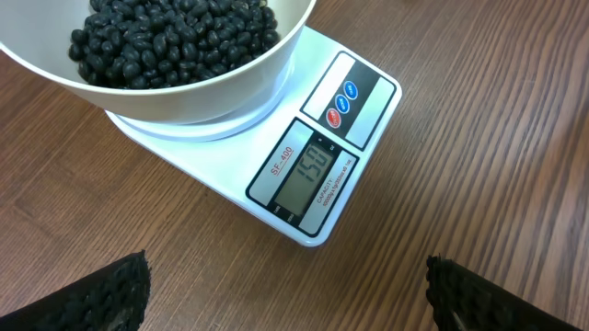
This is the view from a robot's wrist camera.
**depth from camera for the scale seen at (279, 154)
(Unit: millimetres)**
about 208 millimetres

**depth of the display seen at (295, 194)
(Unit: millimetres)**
about 203 millimetres

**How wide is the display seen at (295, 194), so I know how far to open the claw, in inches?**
about 0.8 inches

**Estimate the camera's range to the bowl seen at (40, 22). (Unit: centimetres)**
about 16.6 centimetres

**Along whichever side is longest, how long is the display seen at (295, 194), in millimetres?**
about 50 millimetres

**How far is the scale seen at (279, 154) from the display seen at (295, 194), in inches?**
about 1.2 inches

